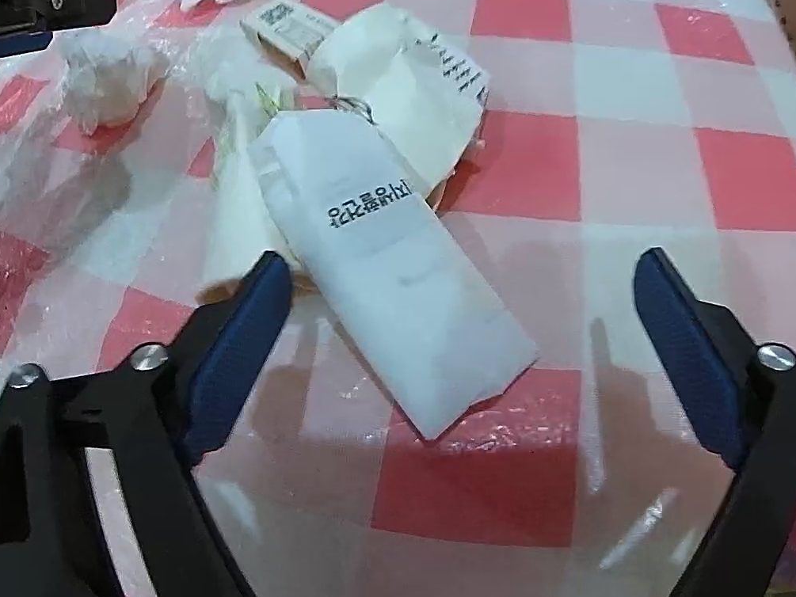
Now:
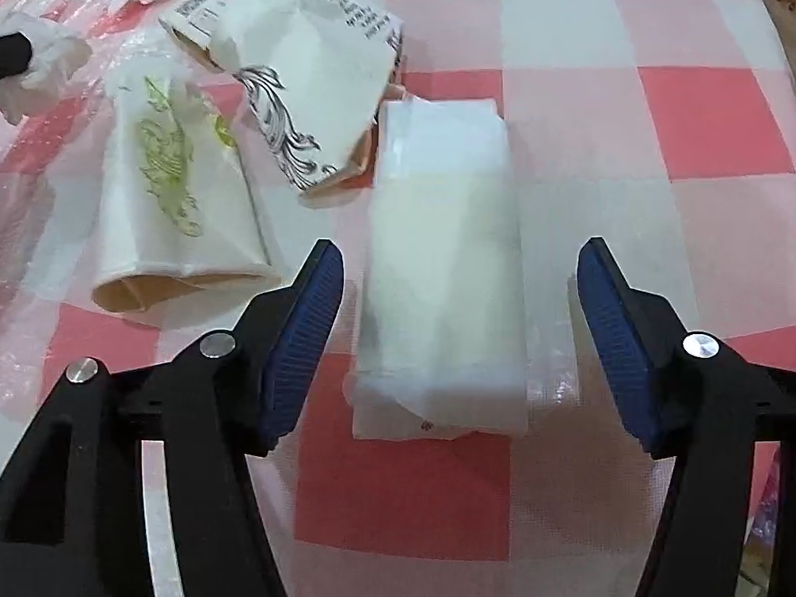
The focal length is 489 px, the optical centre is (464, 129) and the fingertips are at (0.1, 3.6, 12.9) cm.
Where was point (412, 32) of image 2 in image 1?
[495, 80]
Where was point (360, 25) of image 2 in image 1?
[455, 78]
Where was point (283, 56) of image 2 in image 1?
[378, 93]
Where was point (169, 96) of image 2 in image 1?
[279, 105]
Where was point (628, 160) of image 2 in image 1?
[681, 209]
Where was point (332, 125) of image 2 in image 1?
[418, 166]
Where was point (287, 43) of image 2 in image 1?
[384, 81]
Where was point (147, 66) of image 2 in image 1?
[249, 70]
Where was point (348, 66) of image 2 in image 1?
[440, 115]
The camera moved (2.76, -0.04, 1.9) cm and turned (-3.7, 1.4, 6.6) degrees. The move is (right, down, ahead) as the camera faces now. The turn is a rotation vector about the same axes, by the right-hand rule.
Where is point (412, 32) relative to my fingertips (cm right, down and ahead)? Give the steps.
In image 1: (495, 80)
Lens distortion: small
Corrected for the turn = (495, 80) rotated by (3.7, -1.4, -6.6) degrees = (476, 45)
Disparity in x = 476 − 412 = 64 px
Pixels from centre = 476 − 464 = 12 px
Depth = (focal length × move right − pixels from centre × move ahead) ÷ disparity = (489 × 2.76 − 12 × 1.9) ÷ 64 = (1349.64 − 22.8) ÷ 64 = 1326.84 ÷ 64 = 20.7 cm
Right of the camera = (x − centre x) × depth ÷ focal length = (412 − 464) × 20.7 ÷ 489 = -2.2 cm
Down from the camera = (y − centre y) × depth ÷ focal length = (32 − 129) × 20.7 ÷ 489 = -4.1 cm
Offset = (right, down, depth) − fingertips = (-2.2, -4.1, 20.7) − (0.1, 3.6, 12.9) = (-2.3, -7.7, 7.8) cm
Between the fingers? no
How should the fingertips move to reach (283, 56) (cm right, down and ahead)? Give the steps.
In image 1: (378, 93)
Lens distortion: too large to triangulate
Depth by eye ≈ 14.3 cm
Right of the camera ≈ -5.6 cm
Down from the camera ≈ -2.3 cm
Offset = (right, down, depth) − fingertips = (-5.6, -2.3, 14.3) − (0.1, 3.6, 12.9) = (-5.7, -5.9, 1.4) cm
Between the fingers? no
